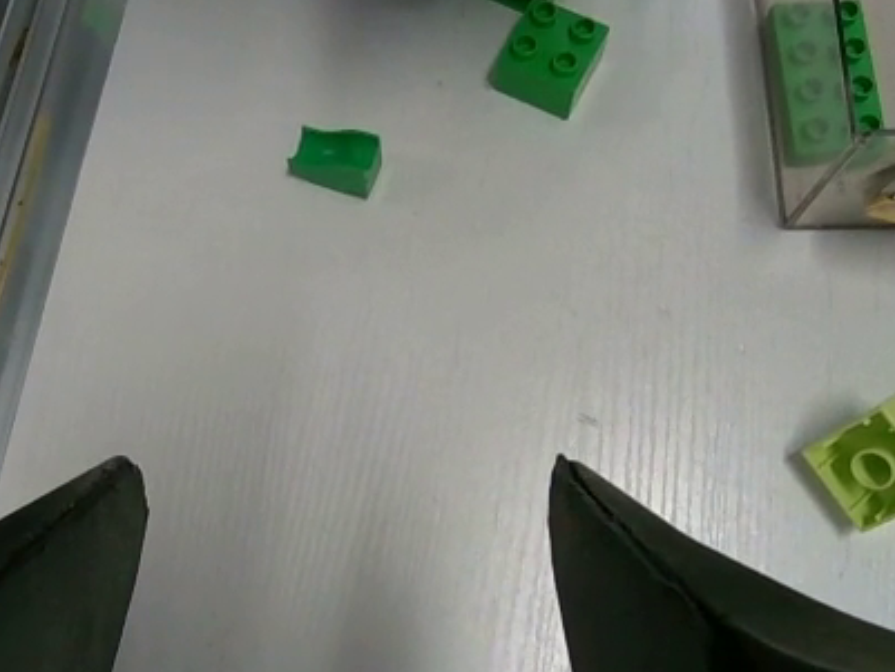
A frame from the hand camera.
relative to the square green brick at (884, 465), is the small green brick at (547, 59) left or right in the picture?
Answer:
Left
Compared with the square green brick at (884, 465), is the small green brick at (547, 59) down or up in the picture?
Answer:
Up
